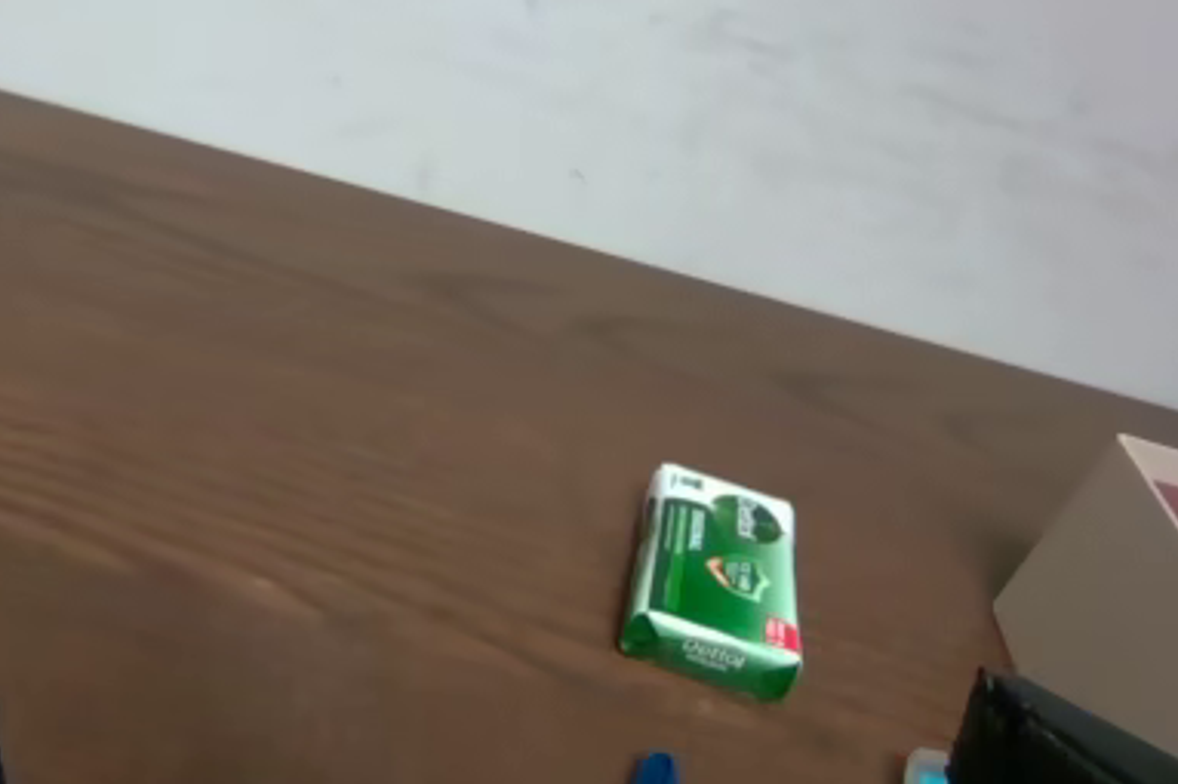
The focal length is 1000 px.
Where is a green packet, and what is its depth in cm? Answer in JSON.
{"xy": [708, 619], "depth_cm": 32.8}
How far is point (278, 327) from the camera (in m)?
0.463
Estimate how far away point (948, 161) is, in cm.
56.9
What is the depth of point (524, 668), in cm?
32.6
